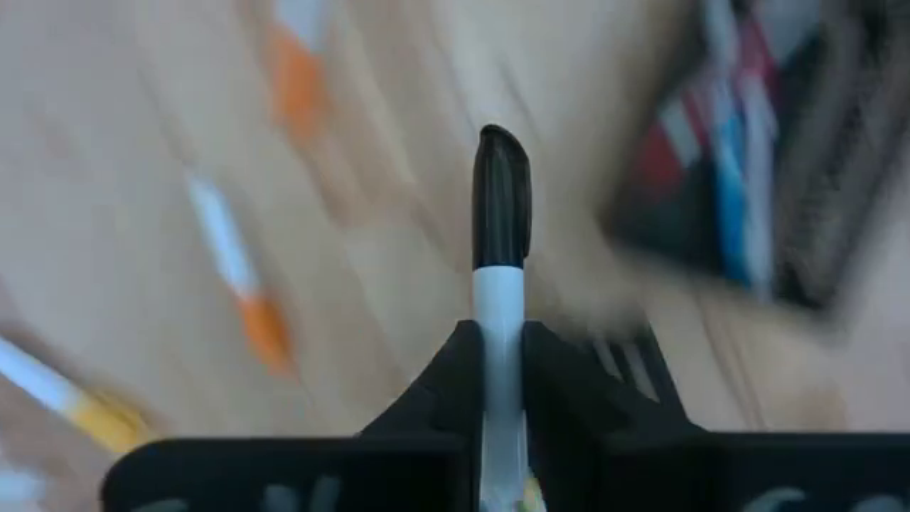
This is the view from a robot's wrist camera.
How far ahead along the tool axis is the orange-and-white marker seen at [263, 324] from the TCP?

0.094 m.

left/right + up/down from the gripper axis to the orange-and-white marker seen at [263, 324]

Left 0.101 m; down 0.049 m.

